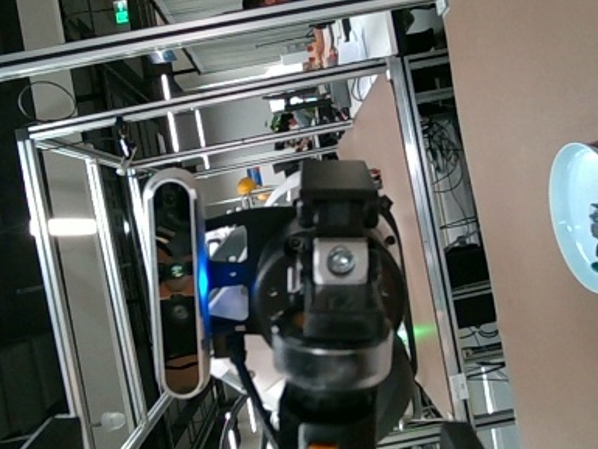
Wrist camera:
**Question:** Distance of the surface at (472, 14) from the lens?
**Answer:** 1.030 meters.

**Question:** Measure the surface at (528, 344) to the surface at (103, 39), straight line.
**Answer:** 0.980 meters.

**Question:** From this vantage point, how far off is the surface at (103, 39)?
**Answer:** 1.162 meters.

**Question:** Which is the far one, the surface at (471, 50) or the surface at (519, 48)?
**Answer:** The surface at (471, 50).

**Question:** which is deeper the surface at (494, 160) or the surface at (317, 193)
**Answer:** The surface at (494, 160).

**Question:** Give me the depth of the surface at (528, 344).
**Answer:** 1.066 meters.

